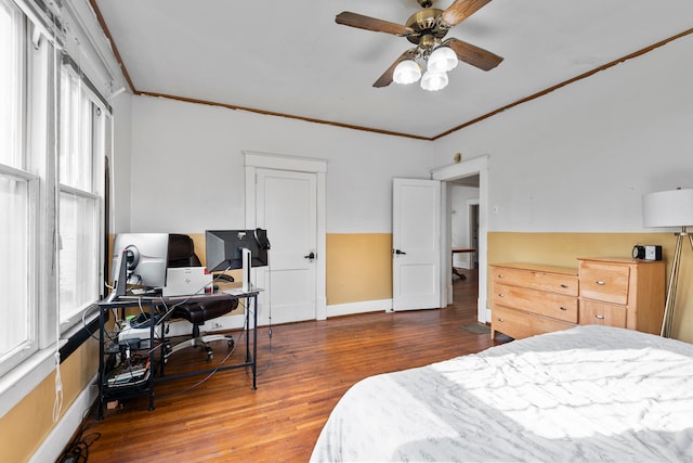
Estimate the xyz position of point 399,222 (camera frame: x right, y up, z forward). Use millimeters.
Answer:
(810, 134, 4844)

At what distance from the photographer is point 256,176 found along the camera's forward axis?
405 cm

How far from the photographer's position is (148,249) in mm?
2240

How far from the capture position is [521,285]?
326 cm

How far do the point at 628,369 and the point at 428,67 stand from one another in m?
2.00

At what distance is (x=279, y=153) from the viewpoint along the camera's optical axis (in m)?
4.21

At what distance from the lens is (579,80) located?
125 inches

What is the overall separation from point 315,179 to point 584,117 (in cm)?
311

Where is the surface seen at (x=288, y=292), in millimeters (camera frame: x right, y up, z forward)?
(-782, -819, 4238)

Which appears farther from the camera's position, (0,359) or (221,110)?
(221,110)

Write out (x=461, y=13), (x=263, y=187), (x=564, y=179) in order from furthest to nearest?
(x=263, y=187), (x=564, y=179), (x=461, y=13)

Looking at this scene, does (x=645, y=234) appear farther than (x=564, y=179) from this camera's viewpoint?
No

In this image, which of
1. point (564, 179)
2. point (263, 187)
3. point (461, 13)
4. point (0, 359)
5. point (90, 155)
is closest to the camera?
point (0, 359)

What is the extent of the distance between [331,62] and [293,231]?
7.09 feet

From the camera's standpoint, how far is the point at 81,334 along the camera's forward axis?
2074mm

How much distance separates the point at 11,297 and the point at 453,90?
3.88m

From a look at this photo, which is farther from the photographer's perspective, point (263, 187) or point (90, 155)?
point (263, 187)

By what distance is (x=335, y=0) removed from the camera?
2.12m

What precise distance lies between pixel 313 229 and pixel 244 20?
260cm

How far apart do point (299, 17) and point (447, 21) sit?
1.07 metres

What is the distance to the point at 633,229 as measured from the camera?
277 centimetres

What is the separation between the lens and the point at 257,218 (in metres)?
4.05

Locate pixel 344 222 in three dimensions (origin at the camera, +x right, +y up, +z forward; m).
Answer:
(-0.02, 0.13, 4.62)
